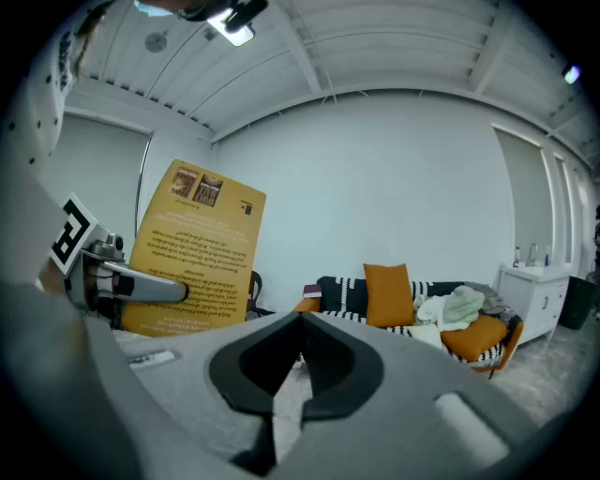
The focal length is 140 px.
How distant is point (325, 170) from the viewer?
52.39 inches

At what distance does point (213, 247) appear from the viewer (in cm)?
17.9

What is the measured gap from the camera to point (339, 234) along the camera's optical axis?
1293 mm

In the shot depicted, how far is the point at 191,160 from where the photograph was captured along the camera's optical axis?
1673mm

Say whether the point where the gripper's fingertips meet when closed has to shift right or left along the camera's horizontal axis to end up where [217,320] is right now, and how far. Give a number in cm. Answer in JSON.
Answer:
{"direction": "left", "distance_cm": 11.0}

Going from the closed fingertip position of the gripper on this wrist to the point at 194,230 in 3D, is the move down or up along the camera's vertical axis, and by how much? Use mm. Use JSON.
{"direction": "up", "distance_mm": 69}

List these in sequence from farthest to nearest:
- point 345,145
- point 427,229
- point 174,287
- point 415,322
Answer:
1. point 345,145
2. point 427,229
3. point 415,322
4. point 174,287

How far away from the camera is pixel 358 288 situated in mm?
1171

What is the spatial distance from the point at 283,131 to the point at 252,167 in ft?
1.983

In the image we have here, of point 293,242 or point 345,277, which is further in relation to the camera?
point 293,242

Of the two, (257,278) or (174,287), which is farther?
(257,278)

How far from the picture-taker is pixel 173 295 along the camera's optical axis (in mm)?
127

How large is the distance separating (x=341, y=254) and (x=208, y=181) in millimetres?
1236

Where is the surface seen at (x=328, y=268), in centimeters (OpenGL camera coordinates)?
(26.2, -25.3, -133.8)

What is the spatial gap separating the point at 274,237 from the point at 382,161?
1342 mm

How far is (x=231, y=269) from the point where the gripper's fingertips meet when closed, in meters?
0.127

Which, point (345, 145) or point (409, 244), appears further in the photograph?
point (345, 145)

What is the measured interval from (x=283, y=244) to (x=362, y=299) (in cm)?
94.6

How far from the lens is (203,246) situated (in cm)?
17.1

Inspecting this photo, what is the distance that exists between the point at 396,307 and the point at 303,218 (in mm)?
1126

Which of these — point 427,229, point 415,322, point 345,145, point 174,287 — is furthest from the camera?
point 345,145

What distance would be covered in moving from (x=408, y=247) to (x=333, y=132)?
1379 millimetres

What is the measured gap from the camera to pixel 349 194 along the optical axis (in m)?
1.253

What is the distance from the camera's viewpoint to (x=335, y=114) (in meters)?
1.268

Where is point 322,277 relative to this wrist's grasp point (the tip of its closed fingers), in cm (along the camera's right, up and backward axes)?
(21.6, -29.3, -123.7)

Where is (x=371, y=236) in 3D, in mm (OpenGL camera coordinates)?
(623, 49, -1183)

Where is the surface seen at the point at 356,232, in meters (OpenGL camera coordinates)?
(0.500, 0.084, -1.233)
